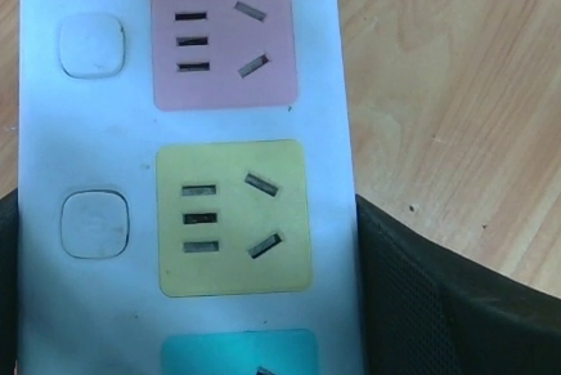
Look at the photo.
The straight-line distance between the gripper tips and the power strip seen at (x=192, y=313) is 4 centimetres.
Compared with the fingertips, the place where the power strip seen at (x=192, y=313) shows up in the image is lower.
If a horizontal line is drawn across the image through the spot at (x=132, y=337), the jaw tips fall above it.
